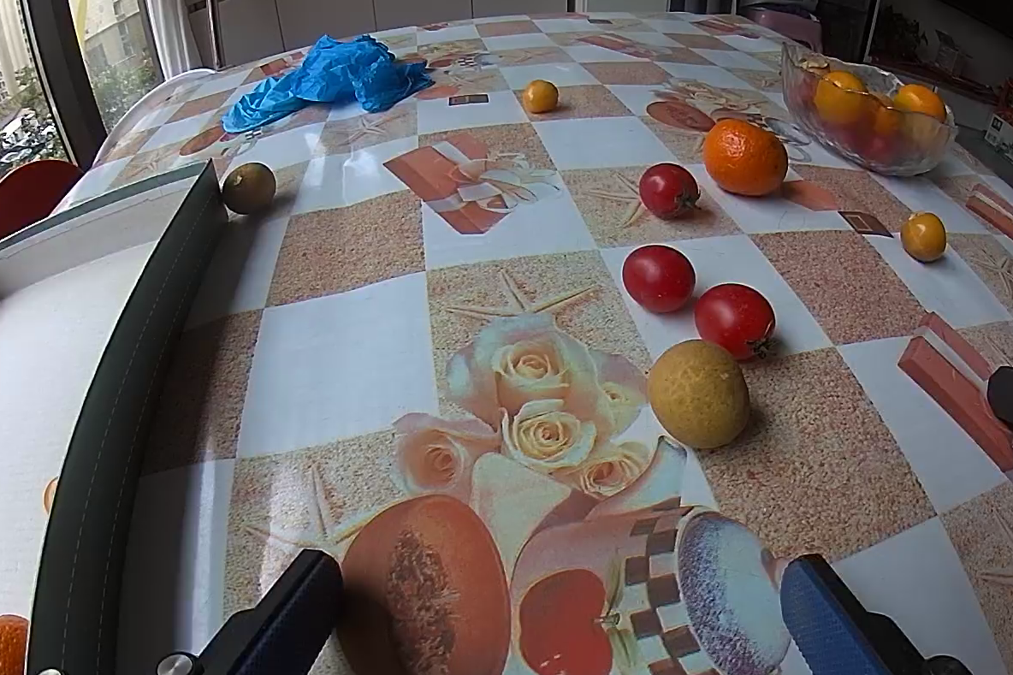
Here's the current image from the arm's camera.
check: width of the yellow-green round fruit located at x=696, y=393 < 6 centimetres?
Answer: yes
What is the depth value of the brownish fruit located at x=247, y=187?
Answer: approximately 19.9 centimetres
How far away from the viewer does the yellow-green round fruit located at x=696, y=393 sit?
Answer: approximately 12.2 centimetres
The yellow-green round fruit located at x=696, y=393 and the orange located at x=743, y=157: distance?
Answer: approximately 13.6 centimetres
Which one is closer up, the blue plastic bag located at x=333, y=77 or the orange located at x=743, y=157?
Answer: the orange
